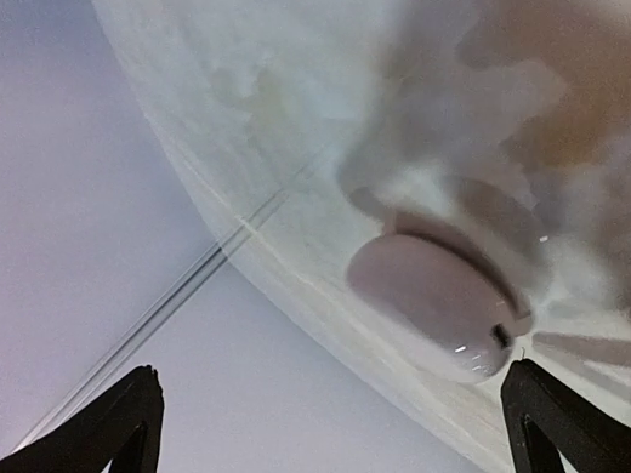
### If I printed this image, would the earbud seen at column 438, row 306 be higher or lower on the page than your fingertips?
Higher

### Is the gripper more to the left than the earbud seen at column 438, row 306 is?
Yep

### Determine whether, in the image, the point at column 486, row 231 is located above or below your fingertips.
Above

